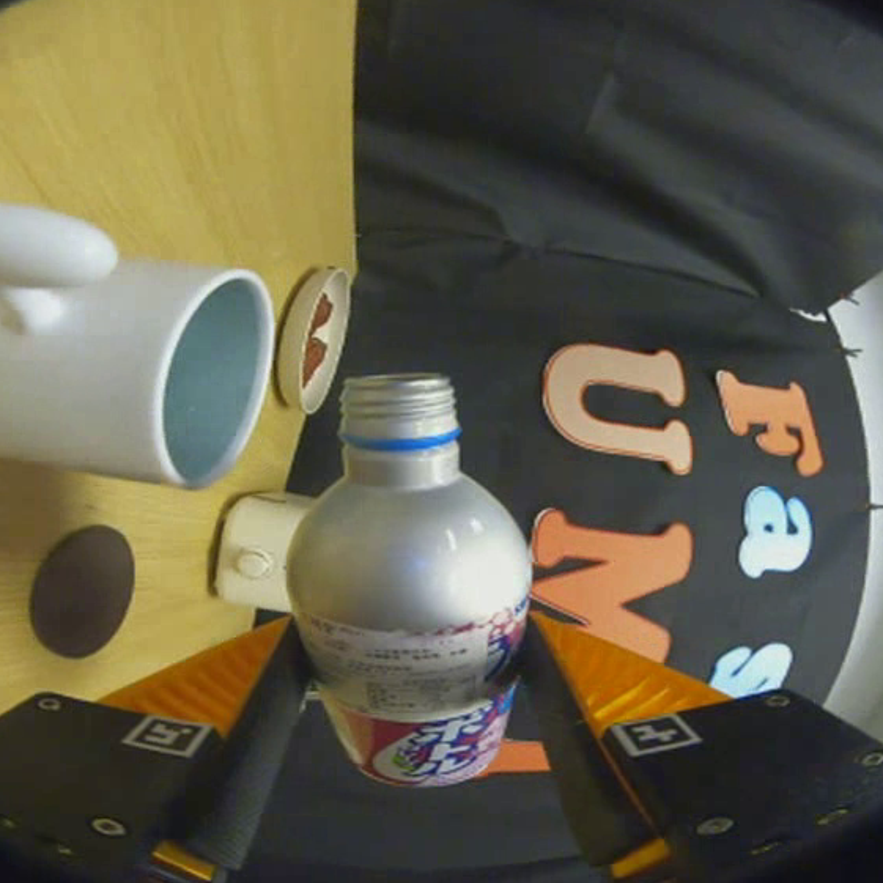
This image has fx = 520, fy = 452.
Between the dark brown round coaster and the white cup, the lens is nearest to the white cup.
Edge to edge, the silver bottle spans 6 cm.
